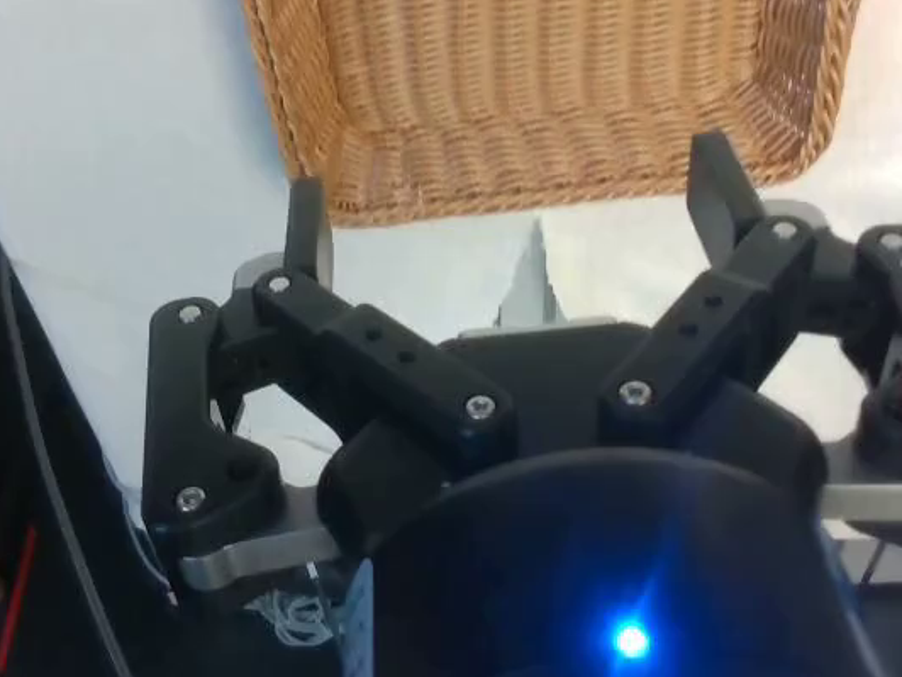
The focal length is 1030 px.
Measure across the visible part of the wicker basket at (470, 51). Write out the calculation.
Physical size ≈ 29.5 cm
Opposite edges: (263, 75), (855, 11)
Size in the image = √((855 - 263)² + (75 - 11)²) = 595 px
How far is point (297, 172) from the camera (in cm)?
58.1
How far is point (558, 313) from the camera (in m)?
0.72
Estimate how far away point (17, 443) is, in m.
1.25
